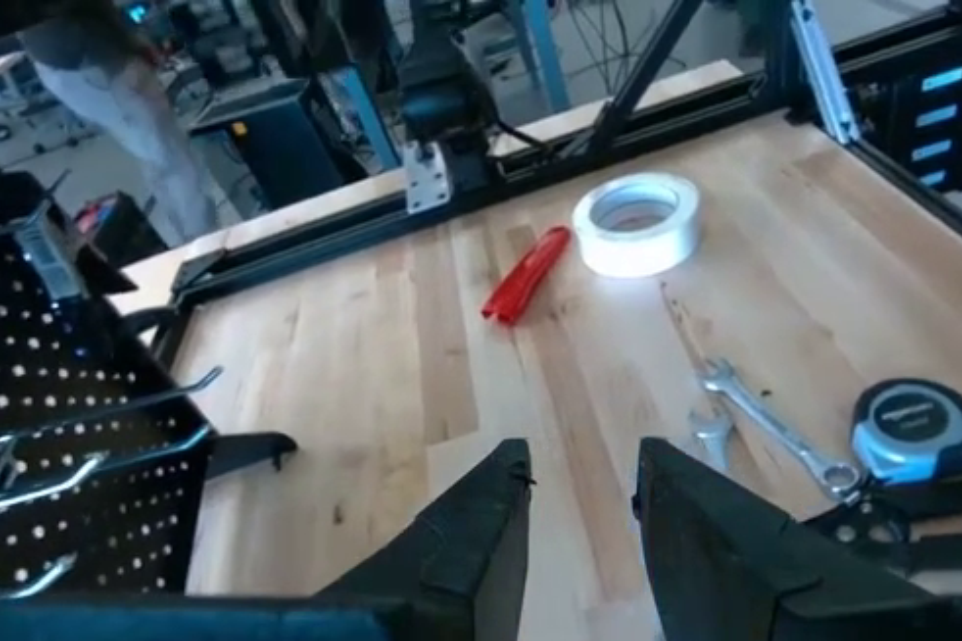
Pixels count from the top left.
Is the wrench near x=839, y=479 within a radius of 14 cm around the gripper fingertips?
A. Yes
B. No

B.

